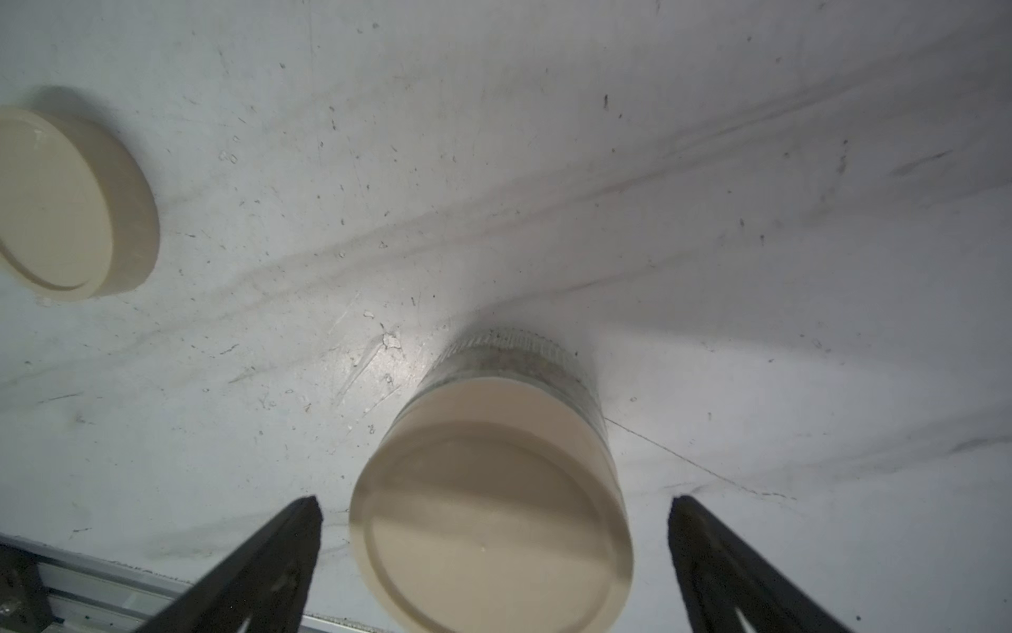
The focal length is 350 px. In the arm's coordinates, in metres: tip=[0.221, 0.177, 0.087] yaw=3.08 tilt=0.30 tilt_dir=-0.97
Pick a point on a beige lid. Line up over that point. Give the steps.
Beige lid: pixel (79, 218)
Spot straight below the gripper: (493, 518)
Error right in the picture ≈ -0.196 m
Error up in the picture ≈ 0.073 m
Picture right, in the arm's axes = (cos(yaw), sin(yaw)) = (cos(3.08), sin(3.08)) = (-0.998, 0.062)
Picture up, in the arm's axes = (-sin(yaw), cos(yaw)) = (-0.062, -0.998)
Move = error right × picture right + error up × picture up = -0.196 × (-0.998, 0.062) + 0.073 × (-0.062, -0.998) = (0.191, -0.085) m
Goal = tip + move = (0.221, 0.177) + (0.191, -0.085) = (0.412, 0.092) m
Distance to move = √(0.191² + (-0.085)²) = 0.209 m
Already lined up (within 0.02 m)? 0.209 ≥ 0.02, so no
